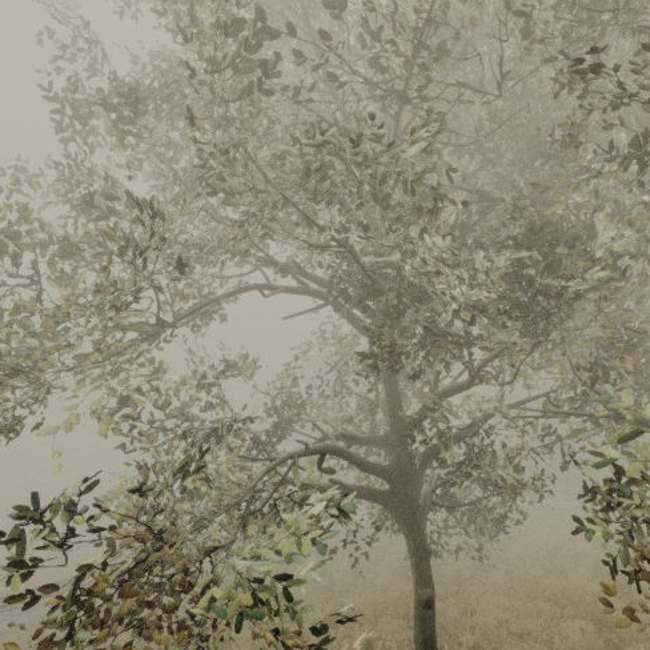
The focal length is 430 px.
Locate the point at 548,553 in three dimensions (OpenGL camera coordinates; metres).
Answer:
(8.69, -8.81, -16.12)

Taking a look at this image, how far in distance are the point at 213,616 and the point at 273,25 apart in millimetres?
11709

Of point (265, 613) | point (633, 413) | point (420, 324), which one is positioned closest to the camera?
point (633, 413)

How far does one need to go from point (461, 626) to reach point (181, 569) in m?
8.54

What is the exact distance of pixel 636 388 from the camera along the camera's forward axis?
22.2ft

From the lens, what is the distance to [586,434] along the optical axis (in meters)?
3.43

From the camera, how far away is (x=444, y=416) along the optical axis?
322 inches

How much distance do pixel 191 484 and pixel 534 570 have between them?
45.7 feet

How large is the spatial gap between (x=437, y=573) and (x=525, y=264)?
14.1 metres

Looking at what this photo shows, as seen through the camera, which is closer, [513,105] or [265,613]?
[265,613]

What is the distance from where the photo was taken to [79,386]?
6249 millimetres

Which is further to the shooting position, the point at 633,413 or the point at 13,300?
the point at 13,300

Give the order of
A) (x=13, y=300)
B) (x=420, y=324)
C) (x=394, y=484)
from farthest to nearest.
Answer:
(x=394, y=484) > (x=420, y=324) > (x=13, y=300)

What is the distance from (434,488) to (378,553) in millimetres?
14735

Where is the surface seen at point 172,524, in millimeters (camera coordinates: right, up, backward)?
(-1634, -2167, -4960)

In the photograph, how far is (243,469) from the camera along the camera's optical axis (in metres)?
10.8

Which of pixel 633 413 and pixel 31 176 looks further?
pixel 31 176

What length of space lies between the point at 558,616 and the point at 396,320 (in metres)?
8.52

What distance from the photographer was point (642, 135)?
4.25 metres

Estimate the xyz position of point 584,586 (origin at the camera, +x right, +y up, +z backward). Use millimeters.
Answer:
(6850, -6866, -10905)

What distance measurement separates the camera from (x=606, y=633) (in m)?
7.88

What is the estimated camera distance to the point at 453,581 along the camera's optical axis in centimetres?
1285

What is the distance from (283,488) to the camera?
830cm
